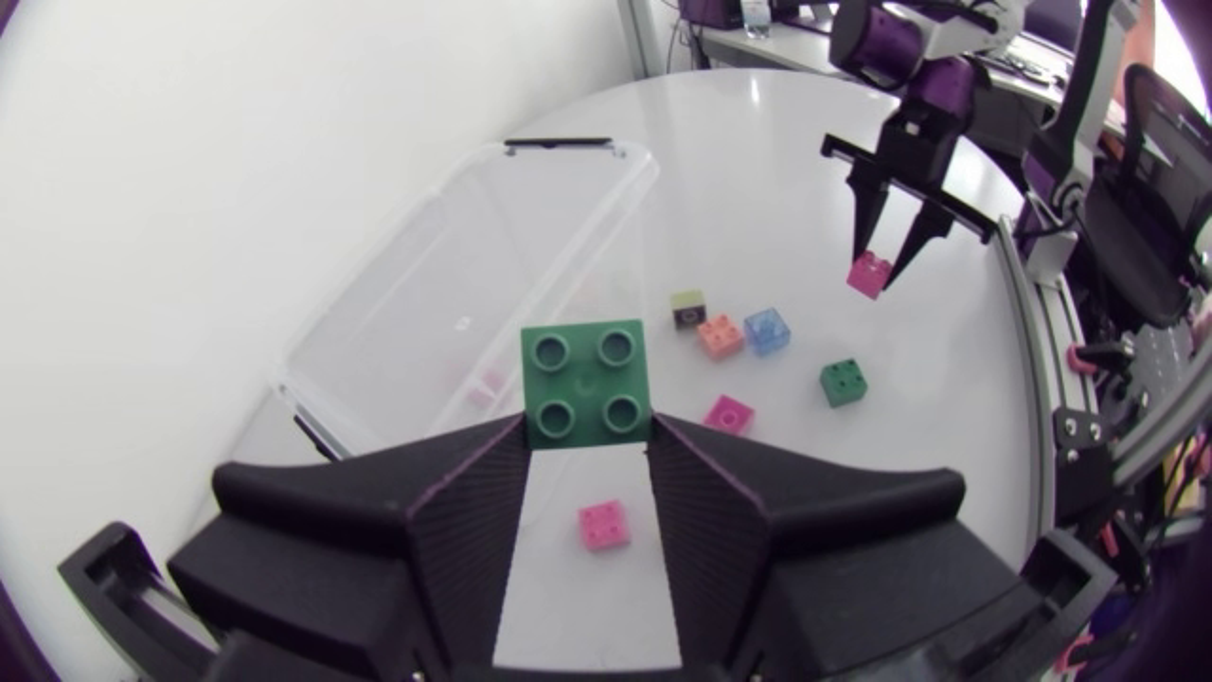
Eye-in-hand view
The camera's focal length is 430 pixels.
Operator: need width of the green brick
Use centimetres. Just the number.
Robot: 3.1
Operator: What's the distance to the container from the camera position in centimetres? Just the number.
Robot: 34.5
